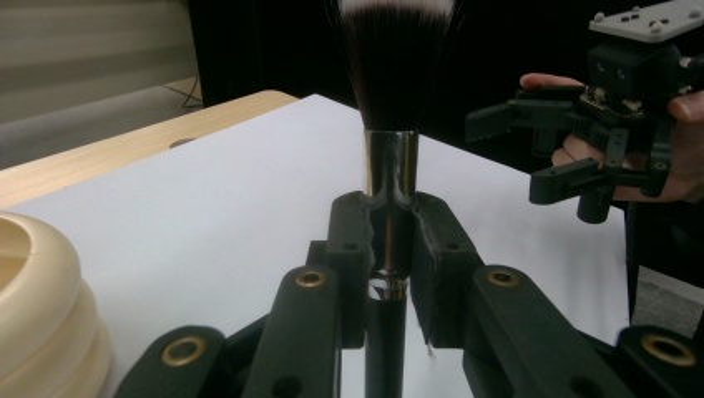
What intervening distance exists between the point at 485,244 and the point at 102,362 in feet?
1.08

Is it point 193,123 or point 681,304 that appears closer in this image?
point 193,123

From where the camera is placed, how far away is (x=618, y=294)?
339 mm

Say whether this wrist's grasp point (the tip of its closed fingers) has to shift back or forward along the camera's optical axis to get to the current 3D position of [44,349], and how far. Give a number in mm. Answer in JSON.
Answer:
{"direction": "forward", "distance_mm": 47}

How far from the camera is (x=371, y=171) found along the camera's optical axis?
0.293ft

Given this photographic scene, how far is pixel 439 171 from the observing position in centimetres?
47.9

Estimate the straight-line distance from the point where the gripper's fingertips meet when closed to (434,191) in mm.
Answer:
335

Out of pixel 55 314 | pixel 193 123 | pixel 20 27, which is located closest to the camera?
pixel 55 314

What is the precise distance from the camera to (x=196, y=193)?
36.7cm

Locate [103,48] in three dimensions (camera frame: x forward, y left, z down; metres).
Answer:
(1.349, 0.939, -0.570)

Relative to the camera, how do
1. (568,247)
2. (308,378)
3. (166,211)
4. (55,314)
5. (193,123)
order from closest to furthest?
(308,378)
(55,314)
(166,211)
(568,247)
(193,123)

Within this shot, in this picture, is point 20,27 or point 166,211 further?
point 20,27

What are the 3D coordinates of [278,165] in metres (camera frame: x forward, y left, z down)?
(0.434, 0.089, -0.042)

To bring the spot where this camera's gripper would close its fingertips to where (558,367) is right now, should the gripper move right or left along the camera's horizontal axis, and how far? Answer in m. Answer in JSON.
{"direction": "right", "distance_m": 0.018}

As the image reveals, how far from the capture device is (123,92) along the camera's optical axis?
1.49m

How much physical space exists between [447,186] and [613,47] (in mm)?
229

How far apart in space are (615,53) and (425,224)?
9.88 inches

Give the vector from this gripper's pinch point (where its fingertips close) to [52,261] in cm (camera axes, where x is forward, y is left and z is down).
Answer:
(4.8, 14.5, 2.1)

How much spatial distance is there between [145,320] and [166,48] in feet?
5.49

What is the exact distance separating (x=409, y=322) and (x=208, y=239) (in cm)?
18.6

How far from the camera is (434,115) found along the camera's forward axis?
3.705 feet

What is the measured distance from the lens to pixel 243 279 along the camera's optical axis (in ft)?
0.95

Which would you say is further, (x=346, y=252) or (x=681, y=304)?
(x=681, y=304)

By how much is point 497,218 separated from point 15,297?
1.323 feet

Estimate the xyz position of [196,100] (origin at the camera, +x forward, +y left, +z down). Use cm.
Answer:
(200.2, 86.8, -55.4)

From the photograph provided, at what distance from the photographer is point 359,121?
22.43 inches

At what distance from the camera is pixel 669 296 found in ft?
4.34
